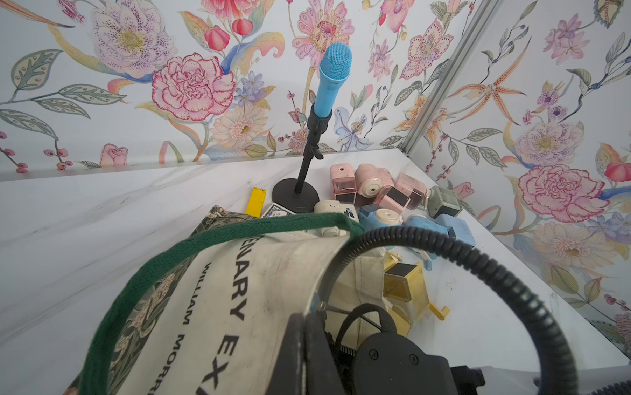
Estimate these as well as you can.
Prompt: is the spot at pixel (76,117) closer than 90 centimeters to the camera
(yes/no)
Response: Yes

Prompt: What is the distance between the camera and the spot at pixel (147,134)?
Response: ~47.4 centimeters

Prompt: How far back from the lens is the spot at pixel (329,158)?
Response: ~71.2 centimeters

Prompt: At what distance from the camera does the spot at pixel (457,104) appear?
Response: ~78.1 centimeters

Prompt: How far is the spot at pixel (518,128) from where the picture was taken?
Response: ~65.7 centimeters

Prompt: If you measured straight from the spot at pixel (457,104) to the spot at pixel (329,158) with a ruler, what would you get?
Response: ~45.5 centimeters

